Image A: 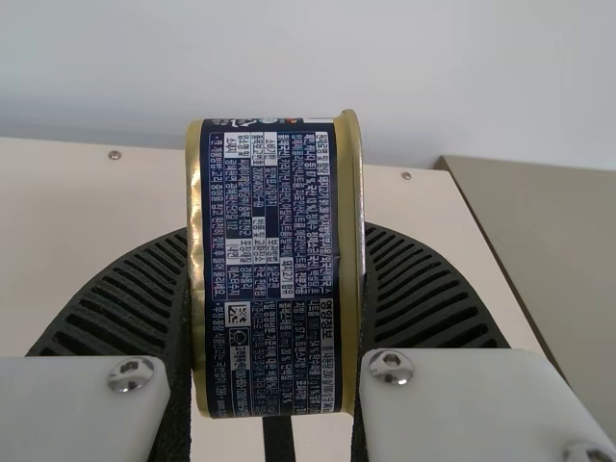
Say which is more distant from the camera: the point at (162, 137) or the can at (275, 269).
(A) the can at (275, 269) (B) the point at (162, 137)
(B)
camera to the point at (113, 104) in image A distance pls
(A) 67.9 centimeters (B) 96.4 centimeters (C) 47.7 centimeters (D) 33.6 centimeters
(C)
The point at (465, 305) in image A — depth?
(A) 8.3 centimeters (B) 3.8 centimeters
(A)
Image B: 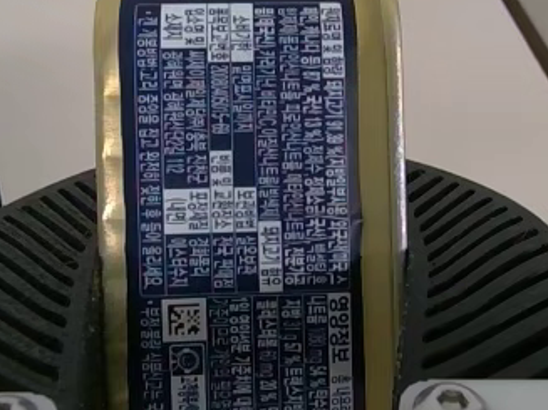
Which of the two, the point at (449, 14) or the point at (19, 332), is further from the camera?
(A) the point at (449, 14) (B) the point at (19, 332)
(A)
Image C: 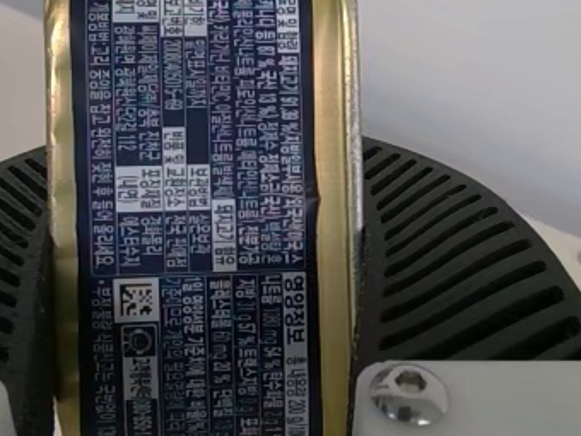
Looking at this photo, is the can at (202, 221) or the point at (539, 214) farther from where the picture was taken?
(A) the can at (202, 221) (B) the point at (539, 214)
(B)
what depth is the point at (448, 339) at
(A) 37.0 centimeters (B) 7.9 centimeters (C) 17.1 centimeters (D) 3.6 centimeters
(B)
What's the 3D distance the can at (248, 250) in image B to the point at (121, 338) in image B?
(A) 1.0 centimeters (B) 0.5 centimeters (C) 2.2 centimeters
(C)
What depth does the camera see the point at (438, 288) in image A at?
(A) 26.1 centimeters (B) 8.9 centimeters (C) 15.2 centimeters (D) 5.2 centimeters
(B)
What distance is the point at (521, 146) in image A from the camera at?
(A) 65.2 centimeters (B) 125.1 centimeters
(A)
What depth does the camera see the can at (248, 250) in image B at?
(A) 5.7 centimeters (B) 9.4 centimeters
(B)
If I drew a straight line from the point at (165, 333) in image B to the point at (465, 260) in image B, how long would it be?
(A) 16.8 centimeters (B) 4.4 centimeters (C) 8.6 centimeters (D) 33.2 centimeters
(B)
